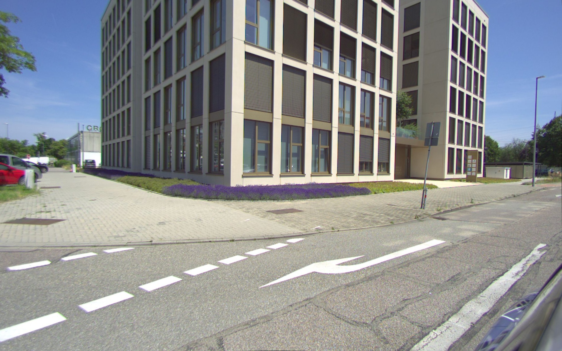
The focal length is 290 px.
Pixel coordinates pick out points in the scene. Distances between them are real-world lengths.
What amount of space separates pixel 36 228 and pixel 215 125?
1185 centimetres

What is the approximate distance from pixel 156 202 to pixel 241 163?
18.5 ft

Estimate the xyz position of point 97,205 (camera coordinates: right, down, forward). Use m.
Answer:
(-6.26, 1.11, 10.14)

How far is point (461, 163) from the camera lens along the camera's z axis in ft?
123

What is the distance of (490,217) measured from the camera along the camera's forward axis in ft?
33.2

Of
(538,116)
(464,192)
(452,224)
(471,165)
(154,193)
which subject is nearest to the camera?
(452,224)

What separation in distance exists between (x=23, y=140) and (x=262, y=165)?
219ft

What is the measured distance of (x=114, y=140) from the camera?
38291 mm

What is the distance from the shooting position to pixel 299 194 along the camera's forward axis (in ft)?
43.0

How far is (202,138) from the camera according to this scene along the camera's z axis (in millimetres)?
17818

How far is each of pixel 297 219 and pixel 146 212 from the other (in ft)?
15.6

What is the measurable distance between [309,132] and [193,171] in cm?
814

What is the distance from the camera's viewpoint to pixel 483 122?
138 ft

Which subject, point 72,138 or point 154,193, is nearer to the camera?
point 154,193

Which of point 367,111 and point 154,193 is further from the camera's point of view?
point 367,111

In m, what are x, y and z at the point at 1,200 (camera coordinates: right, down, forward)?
(-10.04, 1.00, 10.59)

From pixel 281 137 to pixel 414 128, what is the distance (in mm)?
23113

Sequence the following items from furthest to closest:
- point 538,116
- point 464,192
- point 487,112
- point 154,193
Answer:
1. point 487,112
2. point 538,116
3. point 464,192
4. point 154,193

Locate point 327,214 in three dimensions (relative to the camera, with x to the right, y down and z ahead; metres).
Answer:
(1.69, 1.38, 9.77)

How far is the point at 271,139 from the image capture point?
17.3 m

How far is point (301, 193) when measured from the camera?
516 inches

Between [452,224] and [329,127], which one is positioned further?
[329,127]

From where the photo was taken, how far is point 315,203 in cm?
1221
